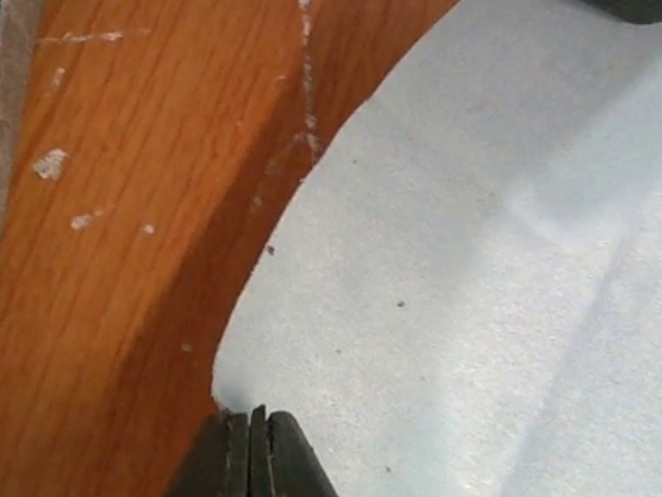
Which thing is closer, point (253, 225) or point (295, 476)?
point (295, 476)

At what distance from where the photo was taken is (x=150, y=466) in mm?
117

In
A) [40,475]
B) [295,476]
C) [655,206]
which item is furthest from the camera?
[655,206]

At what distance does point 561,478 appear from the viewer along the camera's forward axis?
13.3cm

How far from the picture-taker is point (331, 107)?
13.4 centimetres

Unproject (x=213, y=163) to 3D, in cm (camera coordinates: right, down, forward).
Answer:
(-2.2, -1.6, 12.7)

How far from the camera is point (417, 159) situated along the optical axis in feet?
0.422

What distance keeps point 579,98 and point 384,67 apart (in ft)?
0.120

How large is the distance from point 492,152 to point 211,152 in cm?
5.3

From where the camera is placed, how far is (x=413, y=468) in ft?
0.416

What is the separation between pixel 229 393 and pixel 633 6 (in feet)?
0.284

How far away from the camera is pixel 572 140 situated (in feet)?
0.443

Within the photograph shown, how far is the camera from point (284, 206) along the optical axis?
12.9 centimetres

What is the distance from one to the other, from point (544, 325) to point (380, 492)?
4.4 centimetres

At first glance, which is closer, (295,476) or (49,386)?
(295,476)

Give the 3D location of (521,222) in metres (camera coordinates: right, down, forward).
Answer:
(0.036, -0.005, 0.136)

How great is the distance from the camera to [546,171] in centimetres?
13.6

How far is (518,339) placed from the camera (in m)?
0.135

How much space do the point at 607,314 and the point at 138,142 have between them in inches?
3.74

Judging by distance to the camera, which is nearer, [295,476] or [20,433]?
[295,476]

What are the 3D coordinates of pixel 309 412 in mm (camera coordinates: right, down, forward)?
(-4, 28, 119)

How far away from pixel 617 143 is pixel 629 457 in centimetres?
5.9

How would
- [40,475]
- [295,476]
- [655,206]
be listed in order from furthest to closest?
[655,206], [40,475], [295,476]
